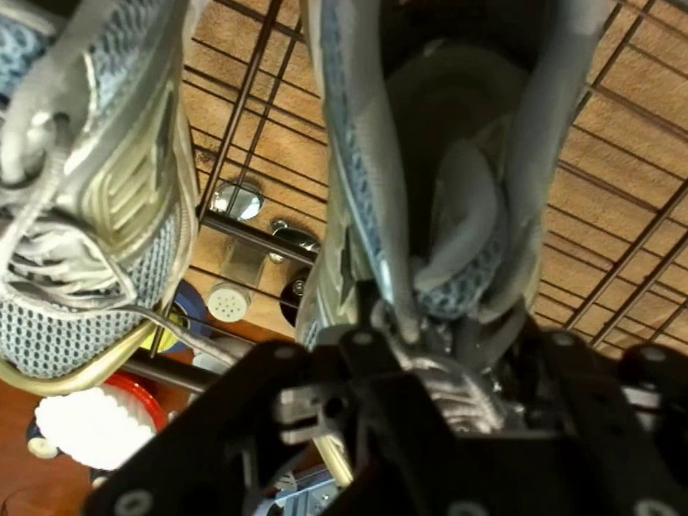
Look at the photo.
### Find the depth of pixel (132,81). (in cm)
12.7

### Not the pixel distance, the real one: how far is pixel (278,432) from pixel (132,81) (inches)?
3.6

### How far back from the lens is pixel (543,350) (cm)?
12.8

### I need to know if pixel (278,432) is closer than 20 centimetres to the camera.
yes

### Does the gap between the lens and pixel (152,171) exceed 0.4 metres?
no

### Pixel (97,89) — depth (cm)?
11.8

